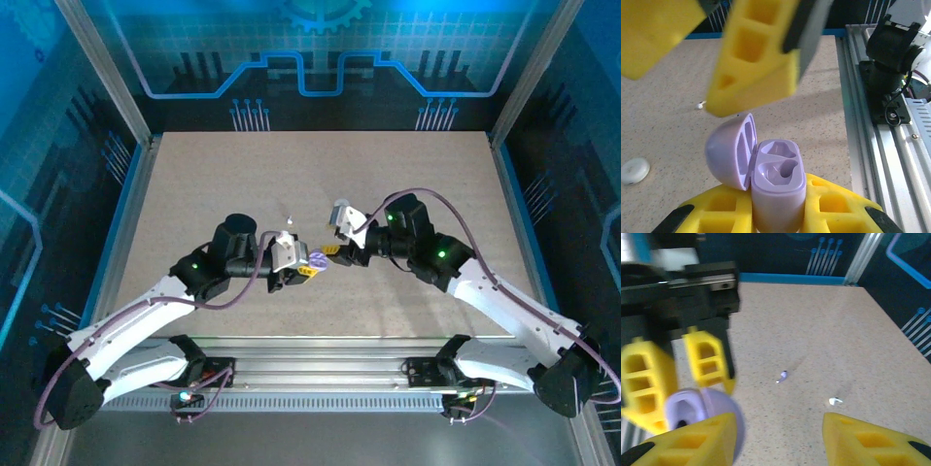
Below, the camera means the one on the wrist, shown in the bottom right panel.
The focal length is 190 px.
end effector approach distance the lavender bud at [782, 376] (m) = 0.28
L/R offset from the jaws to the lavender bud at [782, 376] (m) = right by 0.01
